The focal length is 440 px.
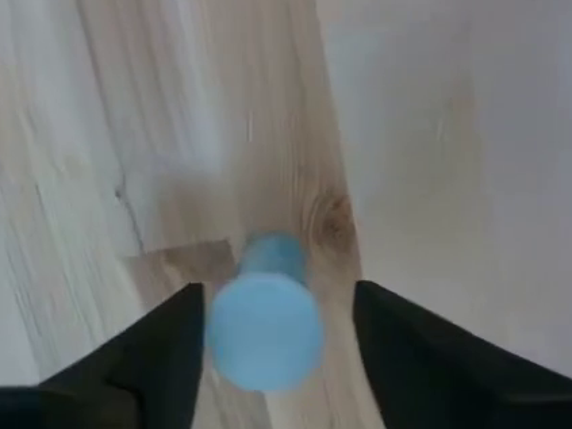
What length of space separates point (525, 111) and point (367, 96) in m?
0.05

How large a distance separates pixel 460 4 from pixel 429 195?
59 mm

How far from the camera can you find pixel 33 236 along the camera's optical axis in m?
0.15

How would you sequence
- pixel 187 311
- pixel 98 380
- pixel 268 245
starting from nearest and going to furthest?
pixel 98 380 < pixel 187 311 < pixel 268 245

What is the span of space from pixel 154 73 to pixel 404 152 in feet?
0.29

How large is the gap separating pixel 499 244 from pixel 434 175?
0.03 m

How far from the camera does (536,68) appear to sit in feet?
0.48

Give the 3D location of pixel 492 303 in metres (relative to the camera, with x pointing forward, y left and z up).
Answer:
(0.159, -0.071, -0.031)

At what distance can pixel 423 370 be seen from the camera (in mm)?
76

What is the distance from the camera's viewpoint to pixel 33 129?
0.15 m

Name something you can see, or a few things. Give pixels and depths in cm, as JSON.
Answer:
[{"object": "pale blue cap", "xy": [264, 325], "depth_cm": 9.3}]

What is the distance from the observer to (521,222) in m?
0.15

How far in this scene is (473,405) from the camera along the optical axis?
0.06 meters

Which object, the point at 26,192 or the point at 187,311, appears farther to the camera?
the point at 26,192

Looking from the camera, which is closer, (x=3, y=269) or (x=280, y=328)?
(x=280, y=328)

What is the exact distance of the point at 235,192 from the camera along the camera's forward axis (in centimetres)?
15.2

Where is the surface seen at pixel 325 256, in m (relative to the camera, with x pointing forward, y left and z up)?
(0.156, -0.013, -0.015)

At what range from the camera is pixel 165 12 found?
0.14 m
